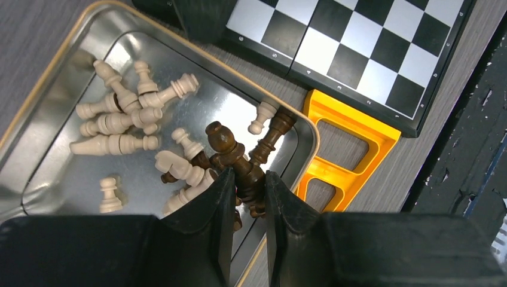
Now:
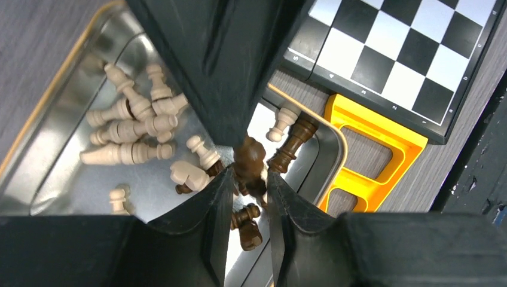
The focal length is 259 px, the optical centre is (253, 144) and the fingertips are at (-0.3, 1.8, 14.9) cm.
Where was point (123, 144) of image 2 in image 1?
[111, 135]
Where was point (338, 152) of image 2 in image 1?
[312, 142]
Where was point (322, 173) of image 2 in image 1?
[299, 163]
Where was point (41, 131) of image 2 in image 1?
[32, 122]
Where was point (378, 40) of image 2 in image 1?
[353, 39]
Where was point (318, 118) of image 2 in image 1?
[295, 111]
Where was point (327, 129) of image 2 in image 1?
[304, 121]
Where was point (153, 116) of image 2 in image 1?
[140, 109]
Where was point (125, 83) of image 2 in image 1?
[113, 77]
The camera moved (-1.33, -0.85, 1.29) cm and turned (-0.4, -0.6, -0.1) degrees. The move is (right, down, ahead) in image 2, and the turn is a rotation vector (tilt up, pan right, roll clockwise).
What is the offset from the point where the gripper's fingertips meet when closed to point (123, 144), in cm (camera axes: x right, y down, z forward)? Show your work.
Match in image 1: (111, 135)
Lens distortion: small
With the camera's turn undone = (111, 135) rotated by (0.4, 0.6, 0.1) degrees = (114, 133)
Parallax in y = 133 - 144 = -11 px
Pixels from centre = 133 - 144 = -11 px
Depth = (focal length × move down - pixels from centre × move ahead) / parallax = (259 × (-0.85) - (-11) × 1.29) / (-11) = (-220.15 - (-14.19)) / (-11) = -205.96 / (-11) = 18.7 cm
Right of the camera = (x - centre x) × depth / focal length = (123 - 253) × 18.7 / 259 = -9.4 cm
Down from the camera = (y - centre y) × depth / focal length = (144 - 144) × 18.7 / 259 = 0.0 cm
Offset = (right, down, depth) - fingertips = (-9.4, 0.0, 18.7) - (-0.3, 1.8, 14.9) = (-9.1, -1.8, 3.8) cm
Is that point where the fingertips would close? no
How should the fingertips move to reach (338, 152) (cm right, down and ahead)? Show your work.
Match in image 1: (312, 142)
Lens distortion: small
With the camera's turn undone = (312, 142) rotated by (0.4, 0.6, 0.1) degrees = (315, 140)
Parallax in x = 315 - 338 = -23 px
Pixels from centre = 315 - 253 = 62 px
Depth = (focal length × move right - pixels from centre × move ahead) / parallax = (259 × (-1.33) - 62 × 1.29) / (-23) = (-344.47 - 79.98) / (-23) = -424.45 / (-23) = 18.5 cm
Right of the camera = (x - centre x) × depth / focal length = (338 - 253) × 18.5 / 259 = 6.1 cm
Down from the camera = (y - centre y) × depth / focal length = (152 - 144) × 18.5 / 259 = 0.6 cm
Offset = (right, down, depth) - fingertips = (6.1, 0.6, 18.5) - (-0.3, 1.8, 14.9) = (6.4, -1.2, 3.6) cm
Is that point where the fingertips would close? no
